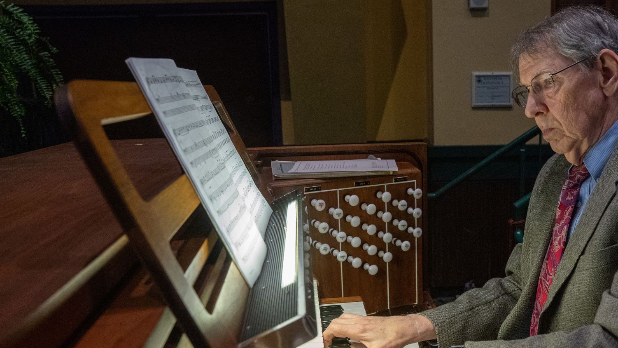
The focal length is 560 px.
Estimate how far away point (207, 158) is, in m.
0.956
